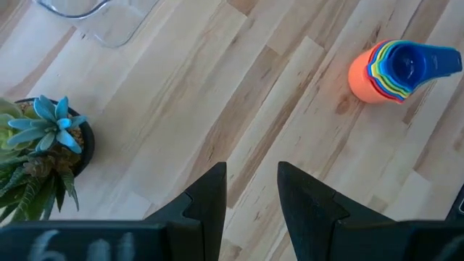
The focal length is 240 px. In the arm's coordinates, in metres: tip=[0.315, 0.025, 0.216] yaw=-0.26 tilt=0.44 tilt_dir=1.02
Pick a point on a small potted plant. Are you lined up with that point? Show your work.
Small potted plant: at (40, 145)
Going straight down, the gripper lands at: (219, 157)
Gap right in the picture ≈ -0.171 m
Gap up in the picture ≈ 0.014 m
Picture right, in the arm's axes = (cos(yaw), sin(yaw)) = (cos(-0.26), sin(-0.26)) = (0.966, -0.257)
Picture up, in the arm's axes = (-sin(yaw), cos(yaw)) = (0.257, 0.966)
Move = gap right * picture right + gap up * picture up = -0.171 * (0.966, -0.257) + 0.014 * (0.257, 0.966) = (-0.162, 0.057) m
Target = tip + move = (0.315, 0.025) + (-0.162, 0.057) = (0.153, 0.082) m
Length of the move = sqrt((-0.162)^2 + 0.057^2) = 0.172 m
Lined up (within 0.02 m)? 0.172 >= 0.02, so no
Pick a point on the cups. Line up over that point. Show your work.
Cups: at (392, 69)
Going straight down, the gripper lands at: (219, 157)
Gap right in the picture ≈ 0.214 m
Gap up in the picture ≈ 0.113 m
Picture right, in the arm's axes = (cos(yaw), sin(yaw)) = (cos(-0.26), sin(-0.26)) = (0.966, -0.257)
Picture up, in the arm's axes = (-sin(yaw), cos(yaw)) = (0.257, 0.966)
Move = gap right * picture right + gap up * picture up = 0.214 * (0.966, -0.257) + 0.113 * (0.257, 0.966) = (0.236, 0.054) m
Target = tip + move = (0.315, 0.025) + (0.236, 0.054) = (0.551, 0.079) m
Length of the move = sqrt(0.236^2 + 0.054^2) = 0.242 m
Lined up to begin with (within 0.02 m)? 0.242 >= 0.02, so no
